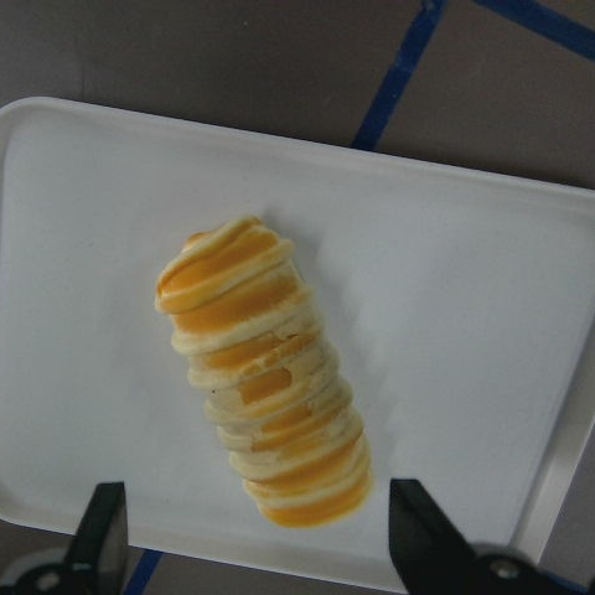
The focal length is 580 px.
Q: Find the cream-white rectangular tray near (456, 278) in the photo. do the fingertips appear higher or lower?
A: In the photo, the fingertips appear lower than the cream-white rectangular tray near (456, 278).
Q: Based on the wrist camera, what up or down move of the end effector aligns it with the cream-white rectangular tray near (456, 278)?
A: I'd say 55 mm up.
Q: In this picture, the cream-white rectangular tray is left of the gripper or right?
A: Right, no doubt.
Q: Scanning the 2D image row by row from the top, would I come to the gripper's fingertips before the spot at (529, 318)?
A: No.
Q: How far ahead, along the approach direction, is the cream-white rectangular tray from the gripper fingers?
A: About 112 mm along the axis.
